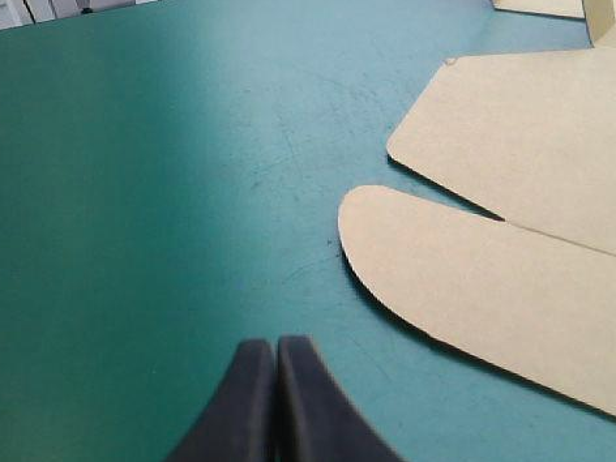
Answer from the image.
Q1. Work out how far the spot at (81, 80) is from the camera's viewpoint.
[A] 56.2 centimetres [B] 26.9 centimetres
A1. A

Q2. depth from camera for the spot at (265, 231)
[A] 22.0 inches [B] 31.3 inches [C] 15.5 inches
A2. C

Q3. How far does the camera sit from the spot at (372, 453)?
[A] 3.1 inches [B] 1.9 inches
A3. A

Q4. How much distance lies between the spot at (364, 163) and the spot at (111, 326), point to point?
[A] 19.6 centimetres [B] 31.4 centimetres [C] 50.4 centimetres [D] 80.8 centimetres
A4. A

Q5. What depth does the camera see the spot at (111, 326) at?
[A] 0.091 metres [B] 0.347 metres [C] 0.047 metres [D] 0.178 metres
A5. B

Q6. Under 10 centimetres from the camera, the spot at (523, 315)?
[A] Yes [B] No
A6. B

